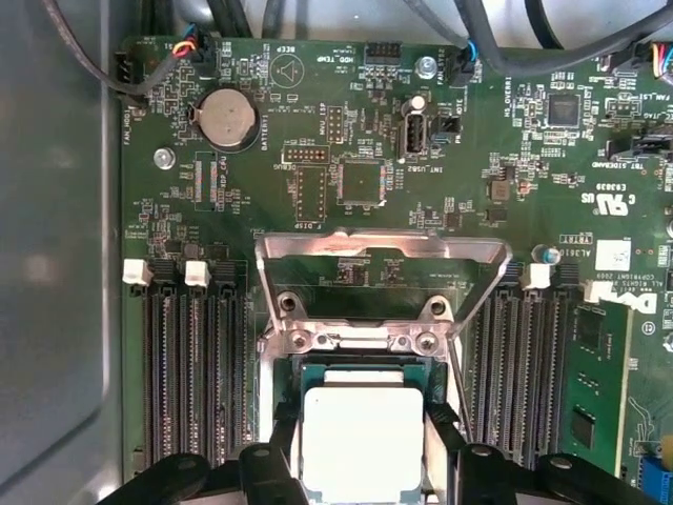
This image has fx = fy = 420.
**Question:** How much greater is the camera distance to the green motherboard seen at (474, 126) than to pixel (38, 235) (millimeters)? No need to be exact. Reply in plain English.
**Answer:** Roughly 39 mm farther from the camera.

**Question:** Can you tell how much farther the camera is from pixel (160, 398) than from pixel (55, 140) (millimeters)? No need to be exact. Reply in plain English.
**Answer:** My estimate is 36 mm.

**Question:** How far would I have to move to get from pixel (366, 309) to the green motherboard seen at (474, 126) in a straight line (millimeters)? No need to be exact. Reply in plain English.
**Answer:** Best guess: 80 mm.

